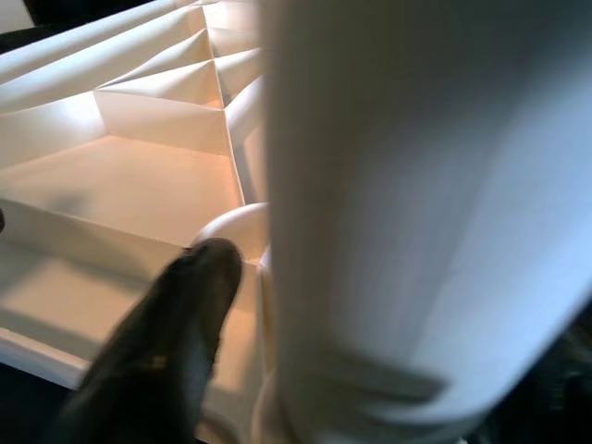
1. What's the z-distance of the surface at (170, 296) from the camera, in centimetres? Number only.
6.9
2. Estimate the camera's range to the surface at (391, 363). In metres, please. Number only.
0.054
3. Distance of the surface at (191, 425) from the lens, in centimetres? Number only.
6.4
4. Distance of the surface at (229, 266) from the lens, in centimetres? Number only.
8.7
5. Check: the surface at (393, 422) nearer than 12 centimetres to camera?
Yes
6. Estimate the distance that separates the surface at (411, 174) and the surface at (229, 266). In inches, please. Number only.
2.2
